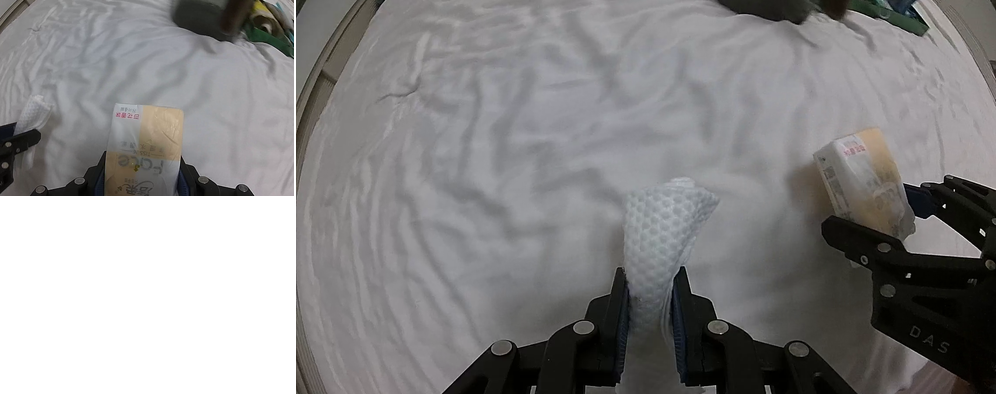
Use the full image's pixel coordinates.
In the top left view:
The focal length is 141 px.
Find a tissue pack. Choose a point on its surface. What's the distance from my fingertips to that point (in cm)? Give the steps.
Where the fingertips would meet: pixel (142, 156), depth ≈ 12.9 cm
Tissue pack: pixel (145, 151), depth ≈ 8.4 cm
Forward = object depth - fingertip depth = 8.4 - 12.9 = -4.5 cm
Right of the fingertips ≈ 0.1 cm
Down from the fingertips ≈ -1.6 cm
Distance = √(forward² + right² + down²) = √((-4.5)² + 0.1² + (-1.6)²) = 4.8 cm
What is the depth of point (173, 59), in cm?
18.3
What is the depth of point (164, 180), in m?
0.079
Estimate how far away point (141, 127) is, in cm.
8.8
